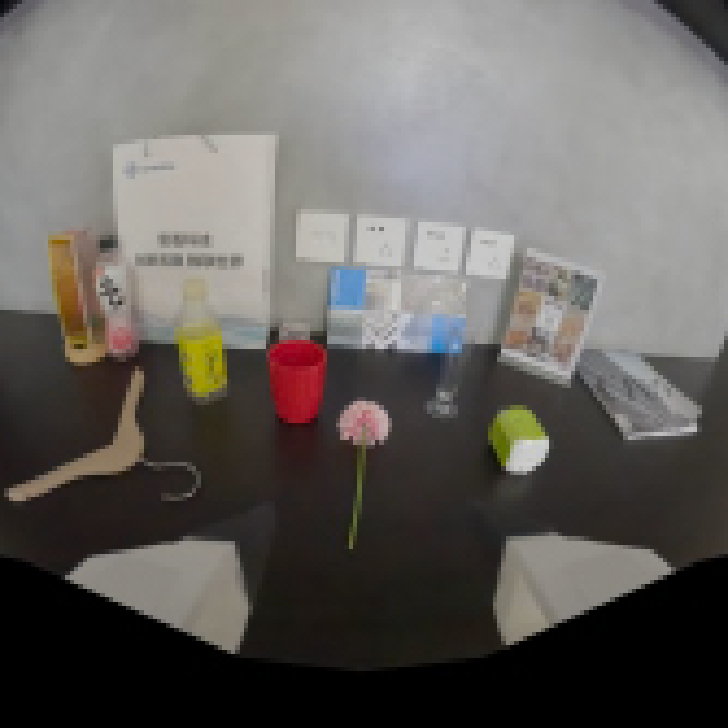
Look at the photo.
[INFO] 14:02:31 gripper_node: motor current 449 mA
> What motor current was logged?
The logged motor current was 449 mA.
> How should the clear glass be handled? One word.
Gently
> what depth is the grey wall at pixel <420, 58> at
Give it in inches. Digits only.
18
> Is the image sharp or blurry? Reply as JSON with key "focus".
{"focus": "blurry"}
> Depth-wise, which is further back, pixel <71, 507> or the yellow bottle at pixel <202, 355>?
yellow bottle at pixel <202, 355>
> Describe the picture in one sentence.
A wide-angle view shows assorted household items, including drinks, a hanger, a cup and a flower, on a dark table against a grey wall.
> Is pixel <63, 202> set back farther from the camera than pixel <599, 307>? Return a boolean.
False
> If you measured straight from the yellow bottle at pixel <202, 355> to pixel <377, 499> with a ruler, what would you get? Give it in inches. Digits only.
11
